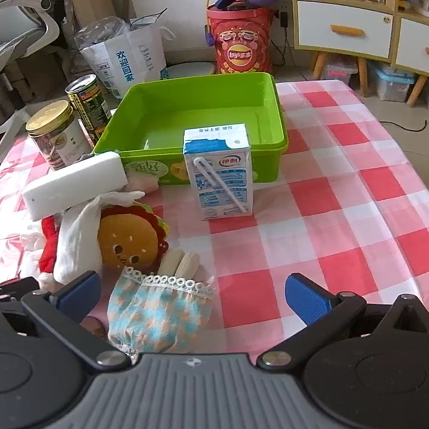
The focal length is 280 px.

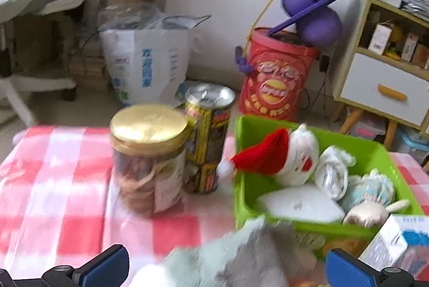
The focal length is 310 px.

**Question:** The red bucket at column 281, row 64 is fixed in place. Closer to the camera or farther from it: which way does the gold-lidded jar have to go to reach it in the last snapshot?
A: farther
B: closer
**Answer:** A

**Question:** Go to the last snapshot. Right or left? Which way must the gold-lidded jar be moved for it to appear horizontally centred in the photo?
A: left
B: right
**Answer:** B

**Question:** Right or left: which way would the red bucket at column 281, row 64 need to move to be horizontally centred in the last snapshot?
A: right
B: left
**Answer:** B

